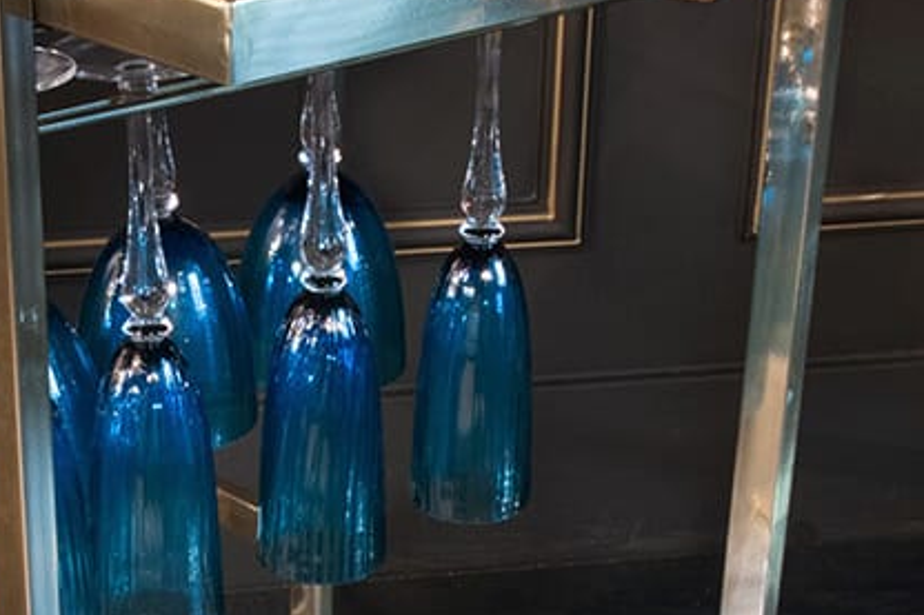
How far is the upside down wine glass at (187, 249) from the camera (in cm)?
126.0
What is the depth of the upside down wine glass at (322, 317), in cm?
111.7
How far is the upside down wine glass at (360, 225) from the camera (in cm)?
125.8
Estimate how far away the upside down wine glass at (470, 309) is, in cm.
118.8
